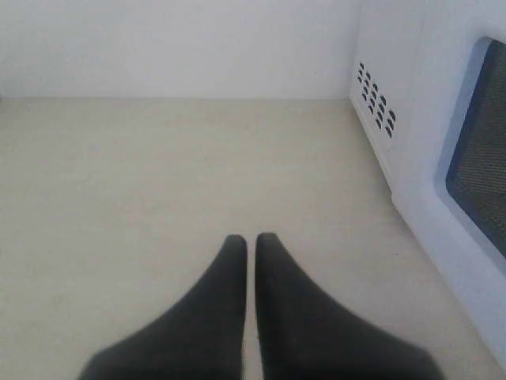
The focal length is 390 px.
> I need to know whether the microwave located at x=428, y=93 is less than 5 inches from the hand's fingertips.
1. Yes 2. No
2.
